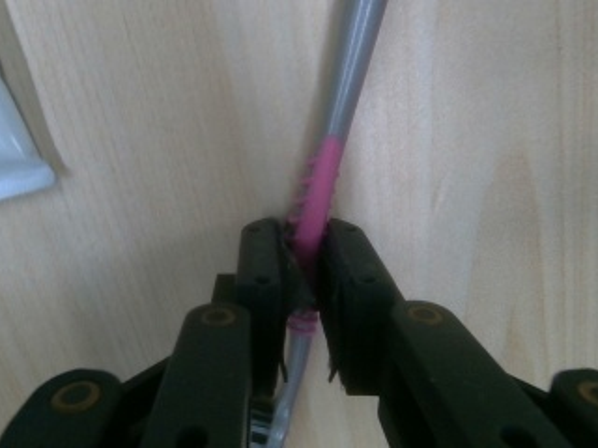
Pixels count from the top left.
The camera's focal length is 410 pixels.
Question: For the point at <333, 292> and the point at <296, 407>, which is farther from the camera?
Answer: The point at <296, 407>.

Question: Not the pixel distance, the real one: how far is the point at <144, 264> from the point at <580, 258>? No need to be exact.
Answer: 5 inches.

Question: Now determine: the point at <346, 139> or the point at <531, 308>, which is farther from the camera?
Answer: The point at <531, 308>.

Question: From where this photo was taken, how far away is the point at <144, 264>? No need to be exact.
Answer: 4 inches.

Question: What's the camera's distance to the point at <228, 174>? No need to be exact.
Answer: 4 inches.

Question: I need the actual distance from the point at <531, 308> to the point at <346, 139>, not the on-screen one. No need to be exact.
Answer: 3 inches.

